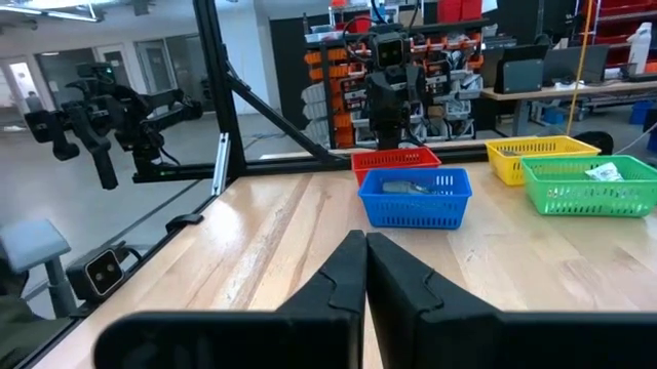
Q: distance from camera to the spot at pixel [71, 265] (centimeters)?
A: 37.9 cm
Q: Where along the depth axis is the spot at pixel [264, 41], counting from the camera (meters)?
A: 4.123 m
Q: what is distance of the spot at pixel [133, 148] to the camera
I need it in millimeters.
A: 783 mm
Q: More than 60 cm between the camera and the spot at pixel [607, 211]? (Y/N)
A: N
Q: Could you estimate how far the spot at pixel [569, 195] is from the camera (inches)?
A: 17.7 in
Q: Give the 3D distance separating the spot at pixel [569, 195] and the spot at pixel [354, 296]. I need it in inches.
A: 19.7 in
